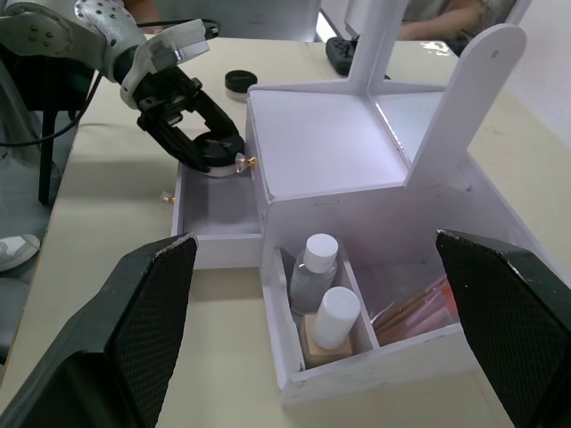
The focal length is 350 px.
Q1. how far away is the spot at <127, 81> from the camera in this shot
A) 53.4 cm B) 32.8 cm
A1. B

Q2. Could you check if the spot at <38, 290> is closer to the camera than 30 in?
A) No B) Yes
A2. B

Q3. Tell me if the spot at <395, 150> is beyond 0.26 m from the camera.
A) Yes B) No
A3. A

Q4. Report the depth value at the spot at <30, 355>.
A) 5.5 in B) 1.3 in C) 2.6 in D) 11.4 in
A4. D

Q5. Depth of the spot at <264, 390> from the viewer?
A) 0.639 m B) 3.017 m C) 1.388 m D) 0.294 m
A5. D

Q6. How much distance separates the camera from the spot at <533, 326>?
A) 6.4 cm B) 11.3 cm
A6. A

